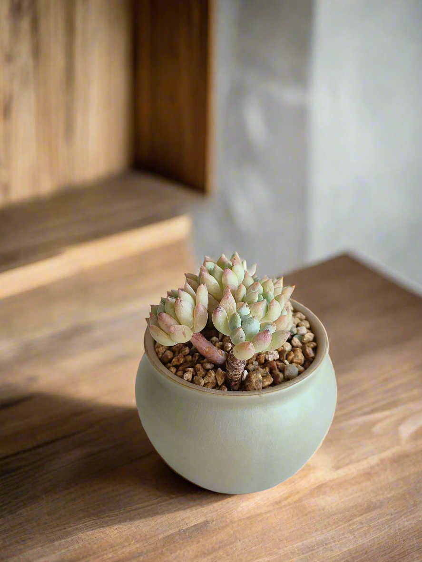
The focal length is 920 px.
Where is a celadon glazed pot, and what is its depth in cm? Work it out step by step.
Location: (238, 421)
Opposite edges: (145, 430), (332, 414)
Size in pixels = √((332 - 145)² + (430 - 414)²) = 188 px
Physical size ≈ 8.7 cm
Depth = focal length × physical size / size in pixels = 920 × 8.7 / 188 = 42.6 cm
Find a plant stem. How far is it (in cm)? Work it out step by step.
Location: (234, 371)
Opposite edges: (232, 352), (234, 389)
Size in pixels = √((234 - 232)² + (389 - 352)²) = 37 px
Physical size ≈ 1.7 cm
Depth = focal length × physical size / size in pixels = 920 × 1.7 / 37 = 42.3 cm
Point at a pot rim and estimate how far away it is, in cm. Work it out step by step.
Location: (255, 392)
Opposite edges: (160, 374), (327, 349)
Size in pixels = √((327 - 160)² + (374 - 349)²) = 169 px
Physical size ≈ 8.0 cm
Depth = focal length × physical size / size in pixels = 920 × 8.0 / 169 = 43.6 cm
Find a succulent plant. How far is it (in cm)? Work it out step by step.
Location: (227, 313)
Opposite edges: (150, 314), (292, 311)
Size in pixels = √((292 - 150)² + (314 - 311)²) = 142 px
Physical size ≈ 6.5 cm
Depth = focal length × physical size / size in pixels = 920 × 6.5 / 142 = 42.1 cm
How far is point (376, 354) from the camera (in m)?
0.564
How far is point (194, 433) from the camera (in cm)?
42.2
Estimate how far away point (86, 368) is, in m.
0.568
